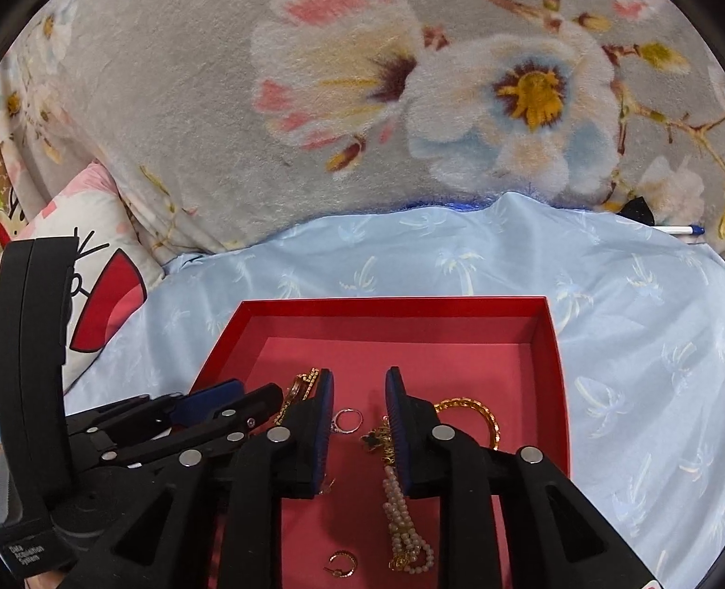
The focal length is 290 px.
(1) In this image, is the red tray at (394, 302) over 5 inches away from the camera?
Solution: yes
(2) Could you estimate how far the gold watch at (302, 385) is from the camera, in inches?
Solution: Depth: 8.2 inches.
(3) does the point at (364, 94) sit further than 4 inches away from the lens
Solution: yes
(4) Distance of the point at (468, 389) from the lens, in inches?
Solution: Somewhere near 7.2 inches.
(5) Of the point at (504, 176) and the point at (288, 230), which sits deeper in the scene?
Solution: The point at (288, 230) is deeper.
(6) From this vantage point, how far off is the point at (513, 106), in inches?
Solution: Close to 7.6 inches.
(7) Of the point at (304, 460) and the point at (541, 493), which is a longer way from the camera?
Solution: The point at (304, 460) is deeper.
